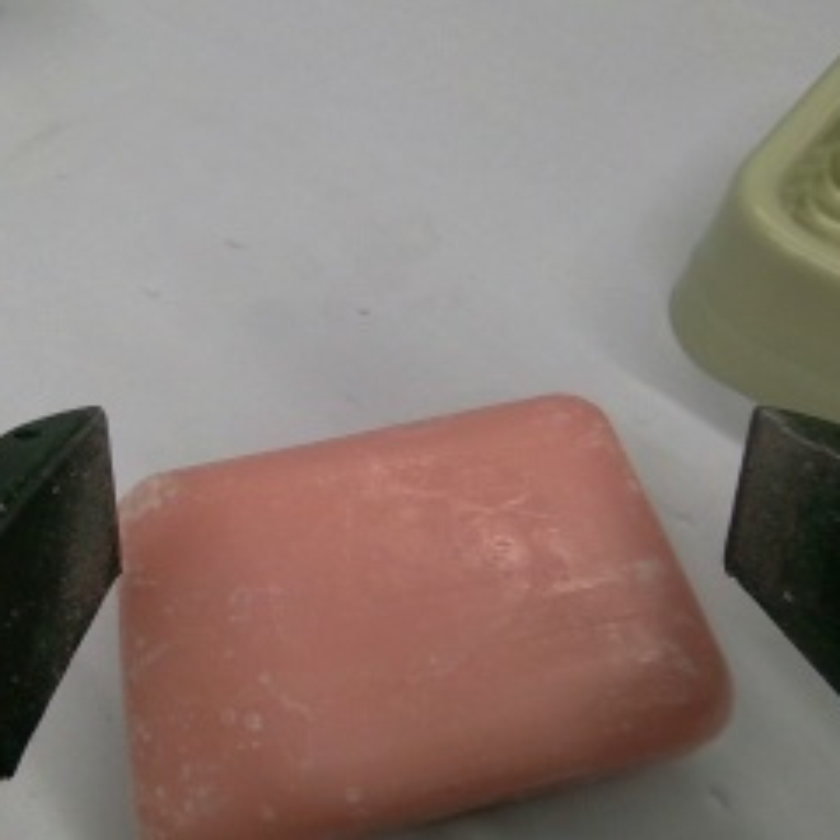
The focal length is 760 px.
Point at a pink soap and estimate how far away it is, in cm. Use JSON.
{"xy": [418, 645], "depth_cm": 9.7}
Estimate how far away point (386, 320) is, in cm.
16.4
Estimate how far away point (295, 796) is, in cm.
9.0
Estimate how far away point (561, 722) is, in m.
0.093
